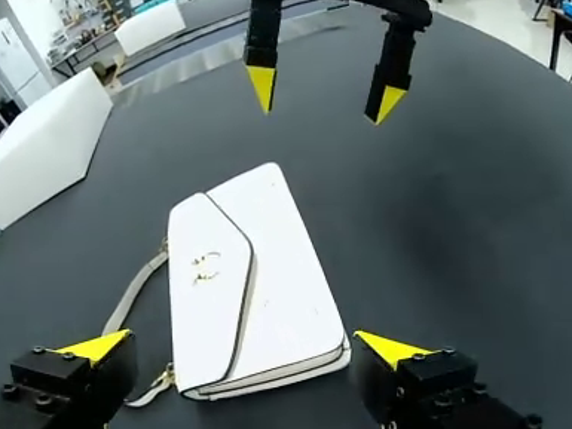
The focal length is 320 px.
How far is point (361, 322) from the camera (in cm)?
24.8
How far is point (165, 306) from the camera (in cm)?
32.9
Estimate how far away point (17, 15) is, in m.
3.297
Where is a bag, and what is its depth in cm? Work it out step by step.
Position in the image: (251, 284)
Endpoints: (171, 316), (319, 260)
Apparent span = √((319 - 171)² + (316 - 260)²) = 158 px
Physical span ≈ 13.1 cm
Distance = focal length · physical span / apparent span = 320 · 13.1 / 158 = 26.5 cm
